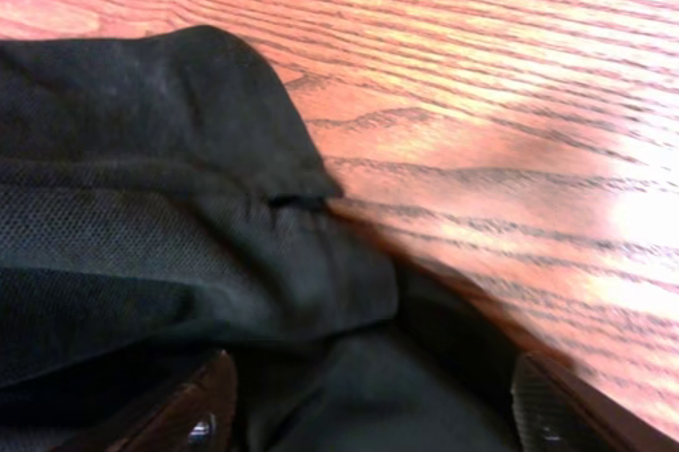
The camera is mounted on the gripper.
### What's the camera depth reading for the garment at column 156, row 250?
Somewhere near 0.148 metres.

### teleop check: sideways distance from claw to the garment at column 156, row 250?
Something like 0.075 metres left.

